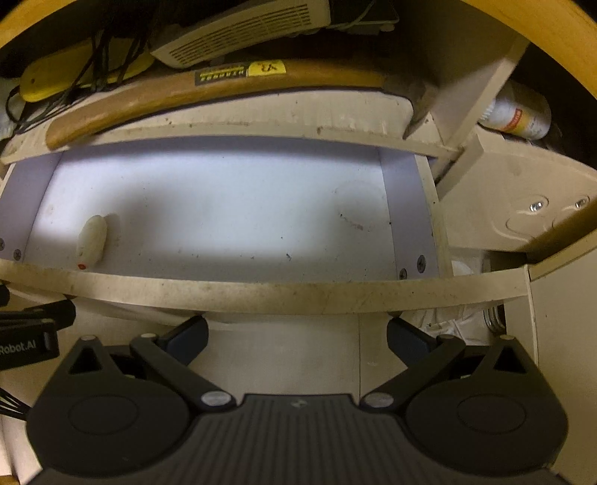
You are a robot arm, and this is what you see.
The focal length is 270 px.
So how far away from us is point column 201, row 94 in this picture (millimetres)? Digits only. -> 164
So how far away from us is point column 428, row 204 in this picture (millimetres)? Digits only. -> 185
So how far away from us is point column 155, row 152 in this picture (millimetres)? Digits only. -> 261
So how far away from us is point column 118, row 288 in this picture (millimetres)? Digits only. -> 113
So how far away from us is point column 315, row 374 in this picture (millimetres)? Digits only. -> 204
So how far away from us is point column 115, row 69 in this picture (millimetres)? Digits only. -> 166
